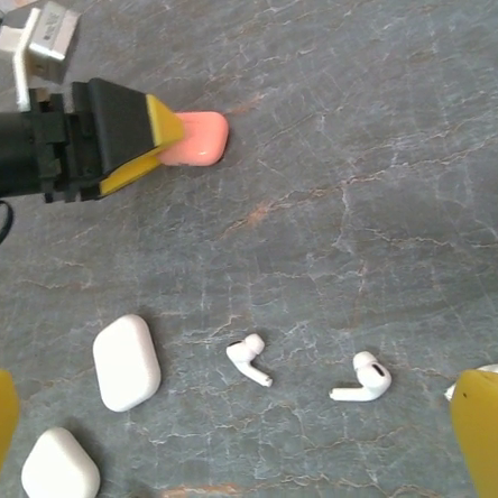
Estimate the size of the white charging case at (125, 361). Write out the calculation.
True span ≈ 5.8 cm
Edge pixels: (115, 321), (136, 405)
Span in the image = √((136 − 115)² + (405 − 321)²) = 87 px
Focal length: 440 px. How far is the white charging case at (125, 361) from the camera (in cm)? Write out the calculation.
Depth = focal length × true span / span in the image = 440 × 5.8 / 87 = 29.3 cm
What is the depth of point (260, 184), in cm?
31.5
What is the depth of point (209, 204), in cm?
33.1
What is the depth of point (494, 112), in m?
0.253
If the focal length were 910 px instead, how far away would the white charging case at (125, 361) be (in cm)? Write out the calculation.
Depth = focal length × true span / span in the image = 910 × 5.8 / 87 = 60.7 cm
